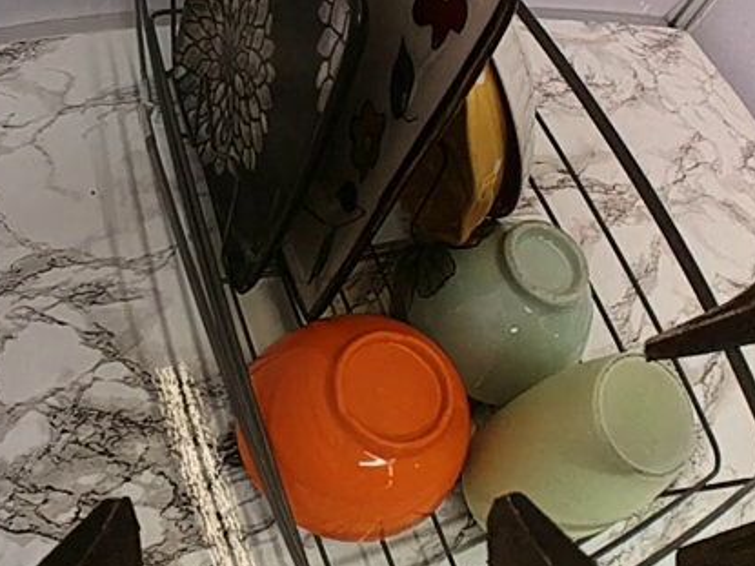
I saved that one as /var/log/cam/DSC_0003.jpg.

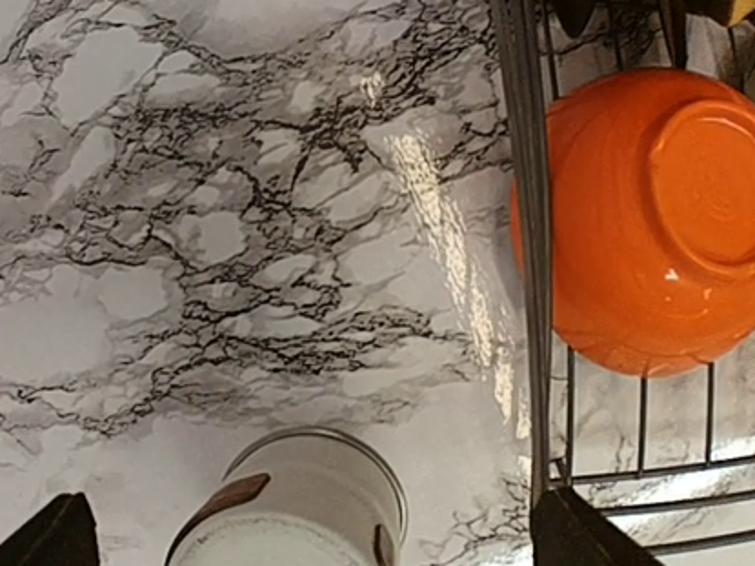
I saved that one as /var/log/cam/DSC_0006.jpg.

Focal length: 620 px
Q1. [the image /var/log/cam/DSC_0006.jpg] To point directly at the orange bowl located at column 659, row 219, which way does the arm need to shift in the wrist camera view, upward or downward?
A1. Up.

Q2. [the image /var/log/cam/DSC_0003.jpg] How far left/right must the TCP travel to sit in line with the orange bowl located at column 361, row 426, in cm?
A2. 2.0 centimeters to the right.

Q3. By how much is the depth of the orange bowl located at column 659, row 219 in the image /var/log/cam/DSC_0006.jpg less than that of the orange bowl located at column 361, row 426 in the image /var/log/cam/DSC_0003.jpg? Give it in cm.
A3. 8.4 centimeters.

